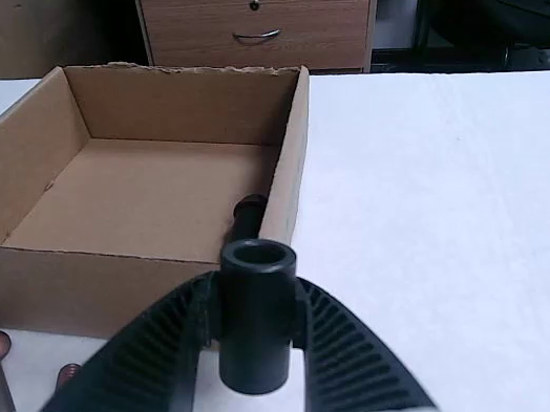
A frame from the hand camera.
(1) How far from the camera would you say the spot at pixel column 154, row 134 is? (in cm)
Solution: Around 28.4 cm.
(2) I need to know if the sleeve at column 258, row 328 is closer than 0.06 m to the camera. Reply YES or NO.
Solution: NO
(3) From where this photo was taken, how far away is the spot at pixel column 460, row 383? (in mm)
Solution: Close to 171 mm.
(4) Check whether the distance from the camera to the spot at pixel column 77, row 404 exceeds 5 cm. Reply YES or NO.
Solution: YES
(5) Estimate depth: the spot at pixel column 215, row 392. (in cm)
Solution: Looks like 17.3 cm.
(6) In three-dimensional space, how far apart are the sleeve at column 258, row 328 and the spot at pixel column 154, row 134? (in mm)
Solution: ~194 mm
